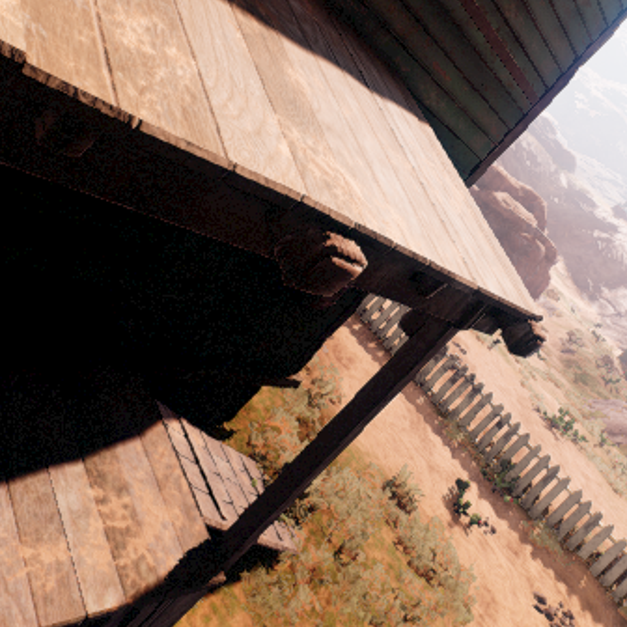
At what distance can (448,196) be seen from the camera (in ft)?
10.6

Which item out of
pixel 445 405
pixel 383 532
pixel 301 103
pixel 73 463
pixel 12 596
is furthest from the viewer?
pixel 445 405

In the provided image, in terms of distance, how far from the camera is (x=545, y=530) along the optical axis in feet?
35.2

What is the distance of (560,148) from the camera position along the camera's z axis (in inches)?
2420

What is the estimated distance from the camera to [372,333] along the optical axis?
1304 centimetres

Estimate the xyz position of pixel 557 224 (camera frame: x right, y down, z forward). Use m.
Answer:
(24.30, -8.77, 55.81)

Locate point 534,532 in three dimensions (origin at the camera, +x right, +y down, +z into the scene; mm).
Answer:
(3917, 3752, 10677)

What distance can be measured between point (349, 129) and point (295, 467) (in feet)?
8.77

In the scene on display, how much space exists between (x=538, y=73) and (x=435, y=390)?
8623mm

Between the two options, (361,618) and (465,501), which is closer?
(361,618)

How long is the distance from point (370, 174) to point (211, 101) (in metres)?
0.86

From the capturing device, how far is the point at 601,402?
22.4m

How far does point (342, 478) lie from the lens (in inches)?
308

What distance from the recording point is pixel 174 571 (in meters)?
4.30

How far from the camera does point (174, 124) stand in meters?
1.36

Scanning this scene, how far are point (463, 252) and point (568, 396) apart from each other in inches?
815

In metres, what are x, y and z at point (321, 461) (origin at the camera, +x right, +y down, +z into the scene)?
(0.10, 0.95, 4.27)

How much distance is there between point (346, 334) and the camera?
1194 cm

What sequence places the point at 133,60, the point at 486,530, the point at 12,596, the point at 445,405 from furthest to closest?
1. the point at 445,405
2. the point at 486,530
3. the point at 12,596
4. the point at 133,60

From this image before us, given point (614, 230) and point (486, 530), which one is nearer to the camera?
point (486, 530)

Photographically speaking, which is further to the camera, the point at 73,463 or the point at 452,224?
the point at 73,463

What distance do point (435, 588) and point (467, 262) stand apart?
5.93m

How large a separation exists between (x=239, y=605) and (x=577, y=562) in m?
7.36
